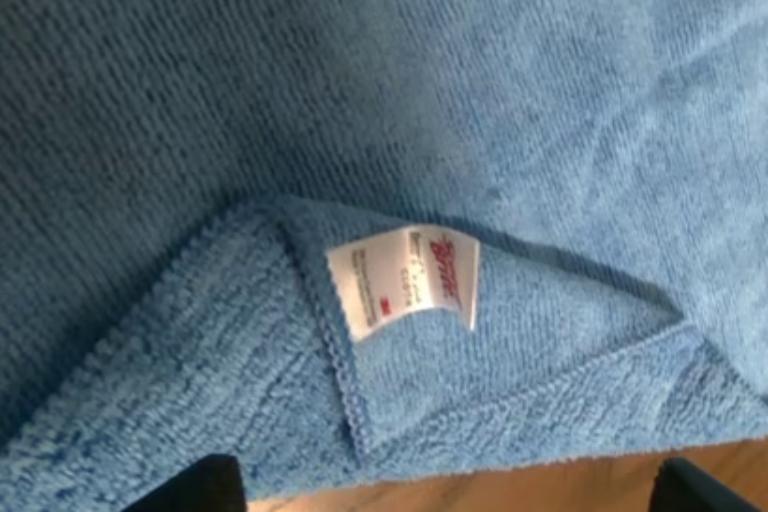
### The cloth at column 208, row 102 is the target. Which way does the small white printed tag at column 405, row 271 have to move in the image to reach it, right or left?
Left

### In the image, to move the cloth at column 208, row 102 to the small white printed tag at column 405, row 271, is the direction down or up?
Down

